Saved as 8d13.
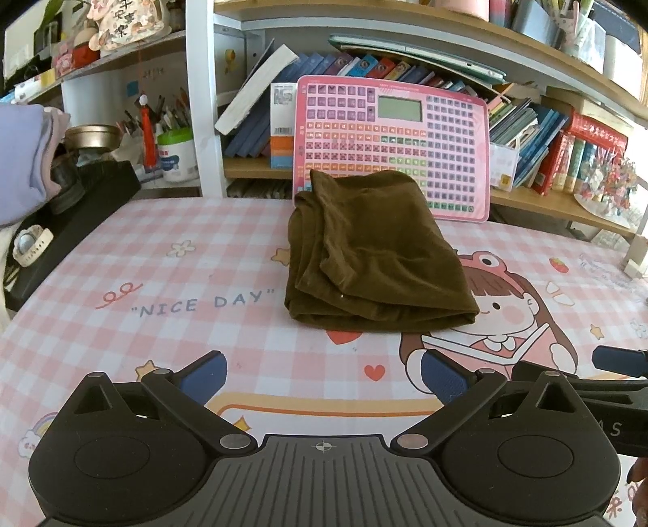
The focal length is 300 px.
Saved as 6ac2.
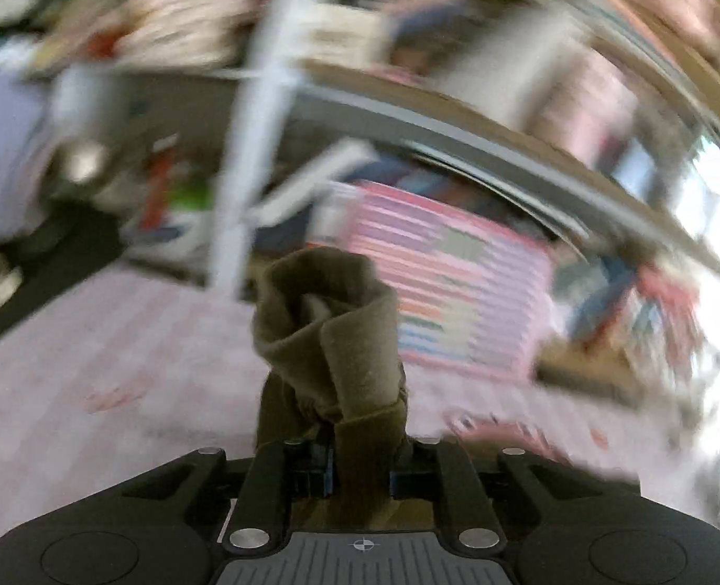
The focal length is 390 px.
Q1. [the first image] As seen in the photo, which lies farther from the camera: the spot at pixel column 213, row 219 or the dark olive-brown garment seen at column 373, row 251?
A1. The spot at pixel column 213, row 219.

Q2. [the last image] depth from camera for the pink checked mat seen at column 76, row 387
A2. 26.7 centimeters.

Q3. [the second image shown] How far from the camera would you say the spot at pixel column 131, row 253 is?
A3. 52.8 centimeters.

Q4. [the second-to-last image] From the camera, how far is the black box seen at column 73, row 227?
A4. 34.9 centimeters.

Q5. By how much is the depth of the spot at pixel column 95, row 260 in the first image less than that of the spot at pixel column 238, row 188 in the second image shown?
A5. 13.0 centimeters.

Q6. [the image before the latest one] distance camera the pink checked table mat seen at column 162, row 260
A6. 33.7 centimeters.

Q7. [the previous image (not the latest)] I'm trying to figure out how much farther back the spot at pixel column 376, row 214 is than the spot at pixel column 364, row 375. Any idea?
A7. 8.4 centimeters.

